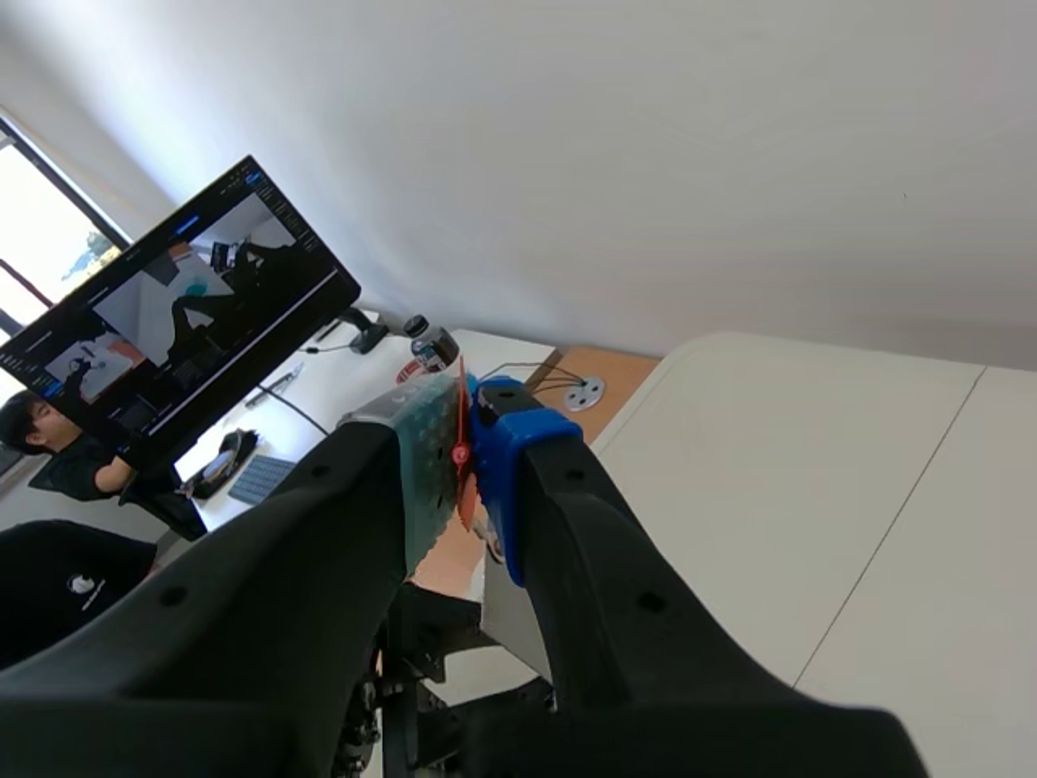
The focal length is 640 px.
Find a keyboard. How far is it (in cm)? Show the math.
Position in the image: (253, 477)
Opposite edges: (240, 499), (276, 459)
Size in pixels = √((276 − 240)² + (499 − 459)²) = 54 px
Physical size ≈ 11.4 cm
Depth = focal length × physical size ÷ size in pixels = 640 × 11.4 ÷ 54 = 135.1 cm
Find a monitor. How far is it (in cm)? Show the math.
Position in the image: (164, 339)
Opposite edges: (70, 418), (305, 221)
Size in pixels = √((305 − 70)² + (418 − 221)²) = 307 px
Physical size ≈ 60.3 cm
Depth = focal length × physical size ÷ size in pixels = 640 × 60.3 ÷ 307 = 125.7 cm
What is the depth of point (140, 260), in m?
1.221
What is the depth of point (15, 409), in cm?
232.5
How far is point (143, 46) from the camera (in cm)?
153.1
